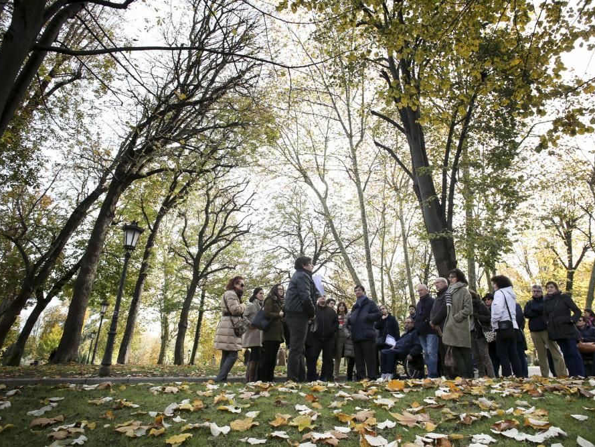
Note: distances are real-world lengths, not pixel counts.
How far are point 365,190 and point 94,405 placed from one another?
1869 centimetres

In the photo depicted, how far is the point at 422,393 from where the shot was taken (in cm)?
461

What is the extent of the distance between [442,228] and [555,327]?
349 centimetres

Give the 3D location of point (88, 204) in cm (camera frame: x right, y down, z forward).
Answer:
(-835, -75, 1506)

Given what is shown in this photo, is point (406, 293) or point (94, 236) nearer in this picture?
point (94, 236)

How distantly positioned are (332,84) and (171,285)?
22956mm

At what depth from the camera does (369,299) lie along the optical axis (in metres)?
8.03

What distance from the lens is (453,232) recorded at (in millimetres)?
10153

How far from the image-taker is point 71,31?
13.5 meters

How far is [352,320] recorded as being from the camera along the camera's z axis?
7868 mm

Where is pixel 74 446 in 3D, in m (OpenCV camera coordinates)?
(-1.82, 1.82, 3.08)

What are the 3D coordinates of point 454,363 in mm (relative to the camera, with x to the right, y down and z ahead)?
(2832, 2515, 6649)

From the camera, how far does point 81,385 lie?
5.29m

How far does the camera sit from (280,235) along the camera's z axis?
2516 centimetres

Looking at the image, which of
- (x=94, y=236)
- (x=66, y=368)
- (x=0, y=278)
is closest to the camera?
(x=66, y=368)

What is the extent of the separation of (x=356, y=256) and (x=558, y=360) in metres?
16.8

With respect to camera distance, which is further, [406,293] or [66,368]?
[406,293]

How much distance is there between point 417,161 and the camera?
10.9 m

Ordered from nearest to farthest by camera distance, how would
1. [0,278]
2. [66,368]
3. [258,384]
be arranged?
[258,384] < [66,368] < [0,278]

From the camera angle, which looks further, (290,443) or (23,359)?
(23,359)

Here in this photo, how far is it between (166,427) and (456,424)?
262 centimetres

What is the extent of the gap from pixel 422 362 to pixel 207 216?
49.1 ft

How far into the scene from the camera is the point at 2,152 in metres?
11.5
